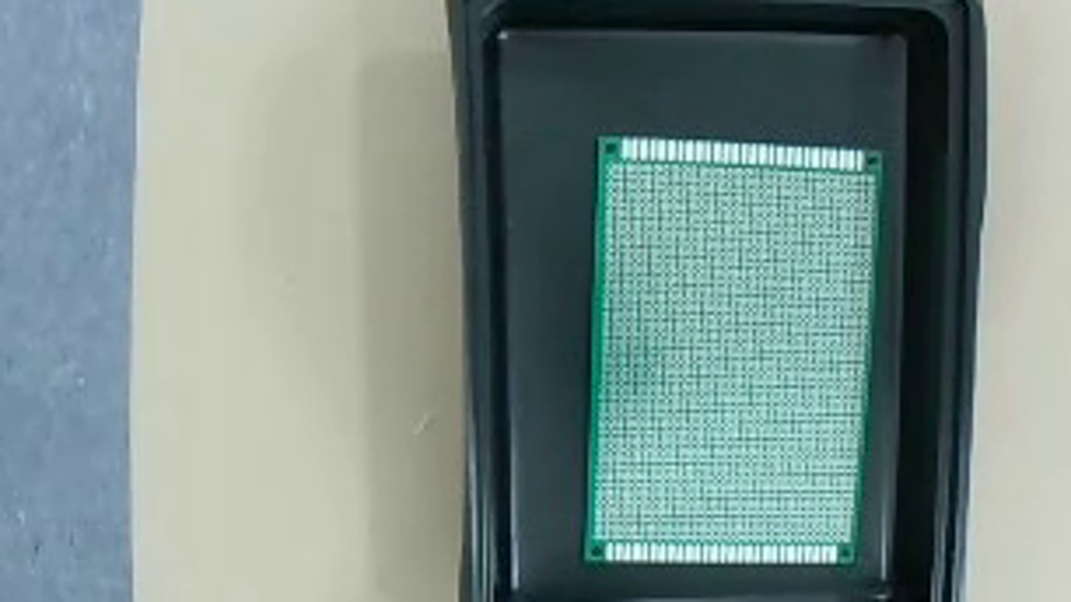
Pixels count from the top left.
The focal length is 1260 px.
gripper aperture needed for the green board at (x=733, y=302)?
About 0.079m.
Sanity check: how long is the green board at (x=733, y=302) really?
About 0.118m.
